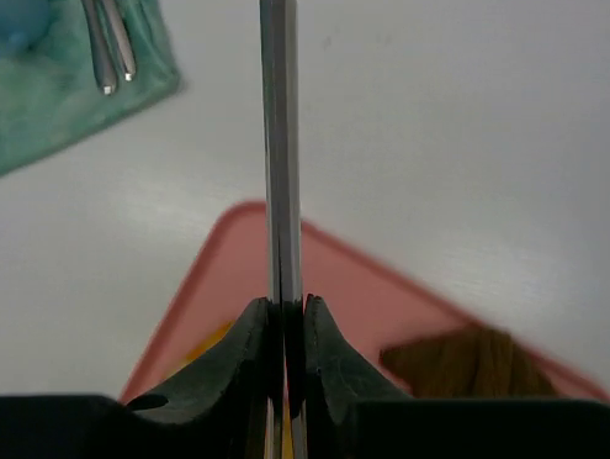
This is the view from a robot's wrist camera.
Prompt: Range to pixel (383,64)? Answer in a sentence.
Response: Pixel (383,64) is at a depth of 353 mm.

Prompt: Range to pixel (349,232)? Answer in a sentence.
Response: Pixel (349,232) is at a depth of 345 mm.

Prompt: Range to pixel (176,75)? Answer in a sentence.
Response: Pixel (176,75) is at a depth of 373 mm.

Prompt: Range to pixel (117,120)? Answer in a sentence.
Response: Pixel (117,120) is at a depth of 384 mm.

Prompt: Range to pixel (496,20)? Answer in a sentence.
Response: Pixel (496,20) is at a depth of 343 mm.

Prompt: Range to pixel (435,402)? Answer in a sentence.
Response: Pixel (435,402) is at a depth of 34 mm.

